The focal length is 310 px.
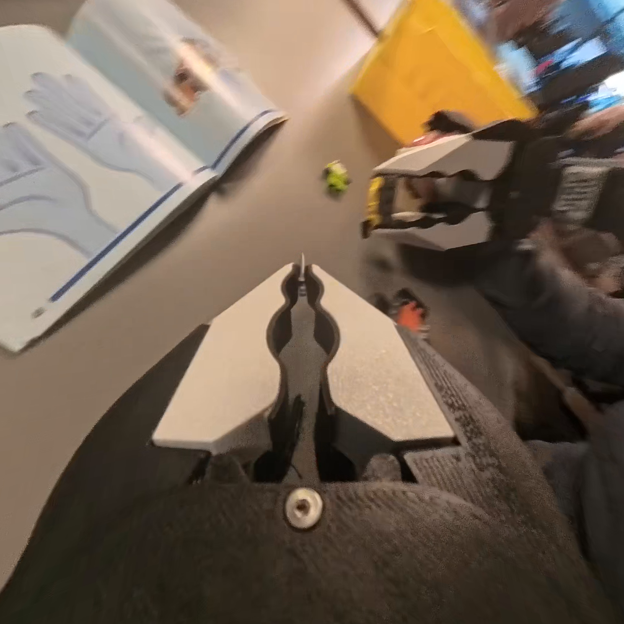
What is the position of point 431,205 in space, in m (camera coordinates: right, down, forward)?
(0.105, -0.095, 0.270)

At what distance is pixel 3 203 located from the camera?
0.384 feet

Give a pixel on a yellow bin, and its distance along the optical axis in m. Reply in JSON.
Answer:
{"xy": [432, 78], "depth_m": 0.325}

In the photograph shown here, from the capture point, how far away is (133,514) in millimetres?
54

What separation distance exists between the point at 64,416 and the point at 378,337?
11.8 centimetres

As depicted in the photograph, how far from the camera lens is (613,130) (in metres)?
3.423

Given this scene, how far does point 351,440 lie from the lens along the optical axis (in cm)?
7.2

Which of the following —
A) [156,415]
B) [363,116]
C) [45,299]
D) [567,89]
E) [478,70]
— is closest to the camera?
[156,415]

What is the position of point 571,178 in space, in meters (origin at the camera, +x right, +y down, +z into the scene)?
(0.194, -0.101, 0.230)

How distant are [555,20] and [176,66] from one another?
5.356 metres

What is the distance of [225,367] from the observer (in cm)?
8.1

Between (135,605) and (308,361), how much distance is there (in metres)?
0.149

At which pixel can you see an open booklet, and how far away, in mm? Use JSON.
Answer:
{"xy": [59, 153], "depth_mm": 130}

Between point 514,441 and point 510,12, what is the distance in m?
2.298

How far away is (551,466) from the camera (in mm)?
356

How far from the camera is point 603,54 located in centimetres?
154.8

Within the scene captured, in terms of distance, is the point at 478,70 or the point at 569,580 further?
the point at 478,70

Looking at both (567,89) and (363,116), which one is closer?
(363,116)

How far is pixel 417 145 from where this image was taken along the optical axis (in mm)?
217
